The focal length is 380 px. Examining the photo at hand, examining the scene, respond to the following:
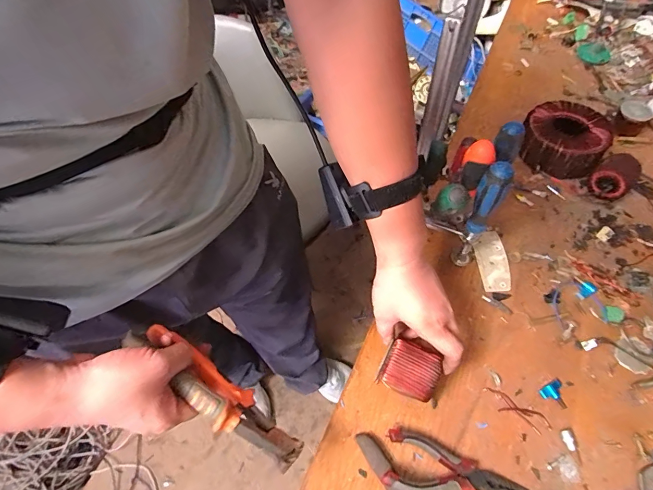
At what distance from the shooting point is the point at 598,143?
0.578m

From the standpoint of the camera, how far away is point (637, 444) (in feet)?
1.335

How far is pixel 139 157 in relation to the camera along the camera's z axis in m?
0.321

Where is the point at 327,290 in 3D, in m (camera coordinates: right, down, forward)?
(0.005, 0.160, 1.344)

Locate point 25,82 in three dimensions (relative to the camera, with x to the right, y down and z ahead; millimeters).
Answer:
(-156, -85, 205)

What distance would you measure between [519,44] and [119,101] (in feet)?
2.968

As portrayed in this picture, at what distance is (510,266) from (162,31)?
50.9 centimetres

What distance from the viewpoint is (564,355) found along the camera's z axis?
471mm

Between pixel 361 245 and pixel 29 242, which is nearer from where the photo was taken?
pixel 29 242

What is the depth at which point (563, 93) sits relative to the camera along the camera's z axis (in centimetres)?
74.4

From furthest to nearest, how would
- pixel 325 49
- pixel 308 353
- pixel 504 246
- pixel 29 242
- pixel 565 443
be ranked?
1. pixel 308 353
2. pixel 504 246
3. pixel 565 443
4. pixel 29 242
5. pixel 325 49

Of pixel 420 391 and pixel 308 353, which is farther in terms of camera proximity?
pixel 308 353

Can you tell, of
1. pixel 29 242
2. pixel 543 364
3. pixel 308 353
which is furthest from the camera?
pixel 308 353

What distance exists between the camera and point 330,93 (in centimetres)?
30.4

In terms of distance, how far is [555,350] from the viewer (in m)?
0.476

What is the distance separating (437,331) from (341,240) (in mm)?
1039

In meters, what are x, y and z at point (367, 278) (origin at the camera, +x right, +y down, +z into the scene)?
(0.151, 0.122, 1.370)

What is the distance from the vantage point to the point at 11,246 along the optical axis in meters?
0.322

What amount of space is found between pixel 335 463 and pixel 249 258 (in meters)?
0.277

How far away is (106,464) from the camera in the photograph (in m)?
1.072

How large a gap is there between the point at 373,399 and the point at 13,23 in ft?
1.448

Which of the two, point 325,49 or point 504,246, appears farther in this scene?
point 504,246

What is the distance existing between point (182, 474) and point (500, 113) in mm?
1193
